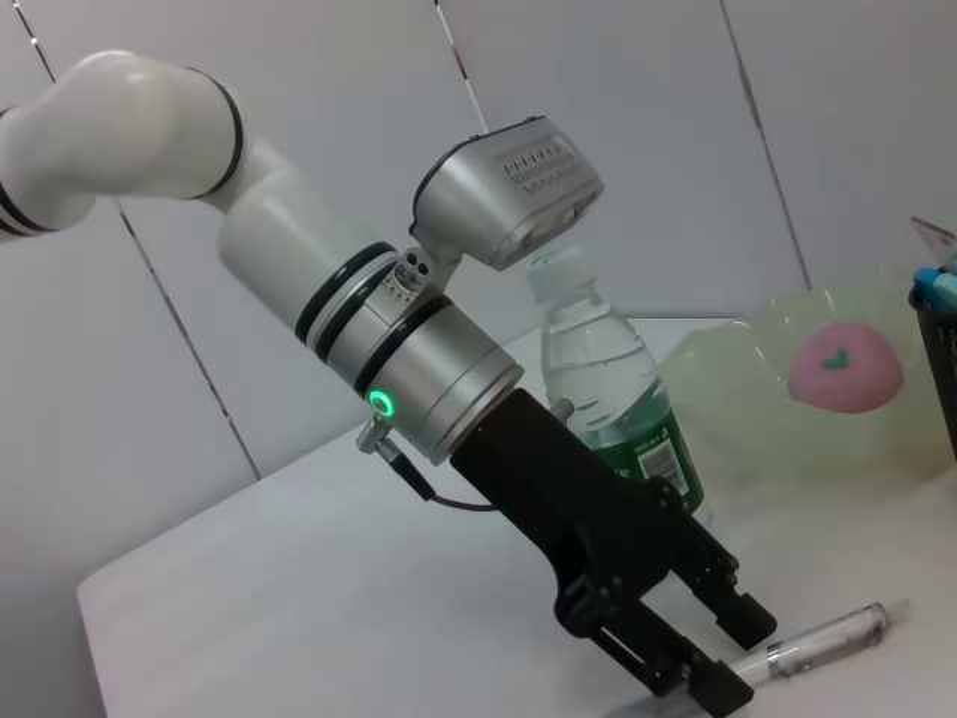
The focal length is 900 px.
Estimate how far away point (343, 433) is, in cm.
102.8
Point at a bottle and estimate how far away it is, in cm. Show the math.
Position in the image: (600, 367)
Endpoints: (572, 402), (656, 369)
Size in the image = sqrt((656 - 572)^2 + (402 - 369)^2) = 90 px
Physical size ≈ 4.7 cm
Distance from the camera = focal length * physical size / size in the image = 900 * 4.7 / 90 = 47.0 cm
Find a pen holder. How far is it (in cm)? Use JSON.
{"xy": [935, 344], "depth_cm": 40.0}
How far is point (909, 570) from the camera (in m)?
0.41
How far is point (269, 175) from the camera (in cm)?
38.5
